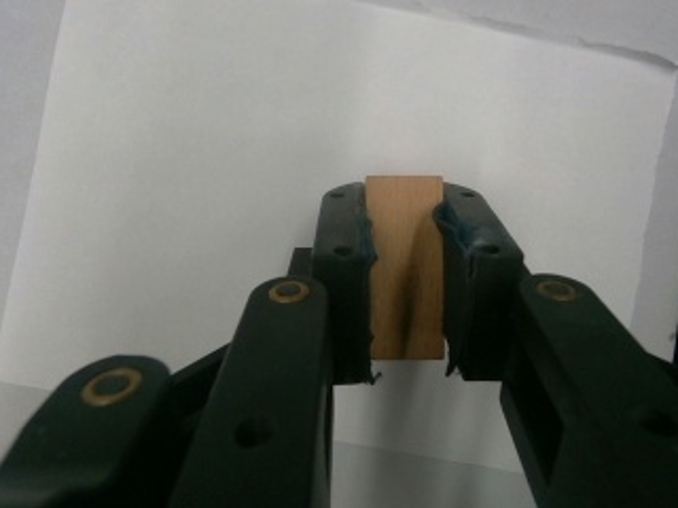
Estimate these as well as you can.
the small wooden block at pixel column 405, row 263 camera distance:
9.8 centimetres
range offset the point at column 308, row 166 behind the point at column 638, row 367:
5.2 centimetres
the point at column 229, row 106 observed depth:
11.2 centimetres
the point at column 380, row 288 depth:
9.9 centimetres
